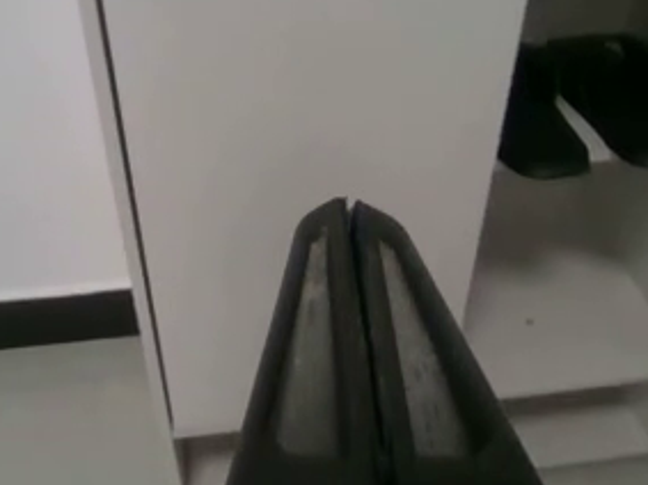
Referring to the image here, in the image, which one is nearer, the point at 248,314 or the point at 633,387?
the point at 248,314

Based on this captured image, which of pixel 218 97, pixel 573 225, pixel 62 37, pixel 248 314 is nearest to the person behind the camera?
pixel 218 97

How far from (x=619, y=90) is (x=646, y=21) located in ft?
0.391

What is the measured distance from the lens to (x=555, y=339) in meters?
0.730

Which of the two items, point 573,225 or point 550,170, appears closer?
point 550,170

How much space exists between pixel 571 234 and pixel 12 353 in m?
0.638

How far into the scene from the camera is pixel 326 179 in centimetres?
46.8

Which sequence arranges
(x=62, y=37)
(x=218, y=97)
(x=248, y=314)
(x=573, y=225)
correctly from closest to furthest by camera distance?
(x=218, y=97), (x=248, y=314), (x=62, y=37), (x=573, y=225)

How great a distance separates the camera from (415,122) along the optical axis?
458 mm

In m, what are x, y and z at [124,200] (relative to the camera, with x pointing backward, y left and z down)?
(-0.432, 0.116, -0.025)

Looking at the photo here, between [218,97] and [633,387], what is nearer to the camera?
[218,97]

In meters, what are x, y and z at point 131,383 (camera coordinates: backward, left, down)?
(-0.819, 0.214, 0.155)

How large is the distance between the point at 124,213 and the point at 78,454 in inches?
16.39

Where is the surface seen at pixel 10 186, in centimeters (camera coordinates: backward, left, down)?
(-73.9, 31.5, -5.6)

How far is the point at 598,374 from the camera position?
27.68 inches

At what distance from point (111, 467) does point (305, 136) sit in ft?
1.529

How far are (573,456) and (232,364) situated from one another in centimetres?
40.5

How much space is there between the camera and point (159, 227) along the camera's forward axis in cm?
45.7

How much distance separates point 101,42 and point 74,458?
0.519m

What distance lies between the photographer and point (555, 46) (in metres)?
0.713

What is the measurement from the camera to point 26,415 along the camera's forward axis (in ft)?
2.572

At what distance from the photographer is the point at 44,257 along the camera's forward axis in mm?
798

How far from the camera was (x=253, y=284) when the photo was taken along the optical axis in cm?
50.7
